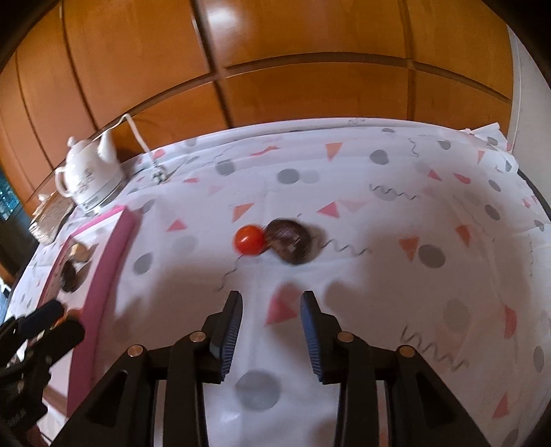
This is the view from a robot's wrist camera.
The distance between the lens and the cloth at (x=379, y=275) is 16.0 centimeters.
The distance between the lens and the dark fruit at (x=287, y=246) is 16.6 centimeters.
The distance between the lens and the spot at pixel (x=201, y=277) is 19.1 centimeters.
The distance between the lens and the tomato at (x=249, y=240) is 18.7 centimeters.
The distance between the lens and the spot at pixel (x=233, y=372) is 12.7 centimeters.
